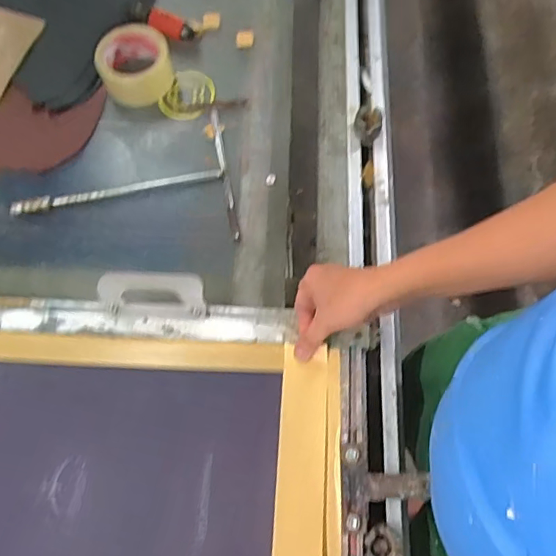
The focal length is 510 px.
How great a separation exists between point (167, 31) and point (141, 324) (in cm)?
43.9

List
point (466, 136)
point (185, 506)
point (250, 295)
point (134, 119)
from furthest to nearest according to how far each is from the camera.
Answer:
point (466, 136) > point (134, 119) > point (250, 295) > point (185, 506)

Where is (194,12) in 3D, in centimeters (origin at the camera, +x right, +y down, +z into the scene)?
(-12.5, -39.6, 76.0)

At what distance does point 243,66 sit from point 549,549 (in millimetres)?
682

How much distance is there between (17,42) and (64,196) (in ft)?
0.831

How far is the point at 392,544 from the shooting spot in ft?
1.642

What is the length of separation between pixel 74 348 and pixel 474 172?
1.310m

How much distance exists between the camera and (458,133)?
158.0 cm

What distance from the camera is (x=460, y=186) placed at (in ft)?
4.999

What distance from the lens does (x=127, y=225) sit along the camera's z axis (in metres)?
0.664

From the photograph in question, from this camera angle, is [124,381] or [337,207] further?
[337,207]

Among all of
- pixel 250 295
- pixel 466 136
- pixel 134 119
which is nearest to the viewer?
pixel 250 295

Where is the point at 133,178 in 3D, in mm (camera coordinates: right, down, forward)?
(-196, -135, 694)

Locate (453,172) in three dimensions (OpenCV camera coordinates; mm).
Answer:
(523, -316, 1521)

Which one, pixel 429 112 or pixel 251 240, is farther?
pixel 429 112

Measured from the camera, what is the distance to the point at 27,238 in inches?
26.07

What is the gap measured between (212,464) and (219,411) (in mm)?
57

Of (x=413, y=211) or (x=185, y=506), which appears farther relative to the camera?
(x=413, y=211)

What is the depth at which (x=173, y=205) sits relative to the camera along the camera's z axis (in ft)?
2.191

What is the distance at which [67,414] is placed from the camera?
0.570 meters

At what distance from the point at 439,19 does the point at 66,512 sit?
1.808 metres

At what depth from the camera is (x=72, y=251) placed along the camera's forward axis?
2.181ft

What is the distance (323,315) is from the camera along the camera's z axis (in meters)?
0.505
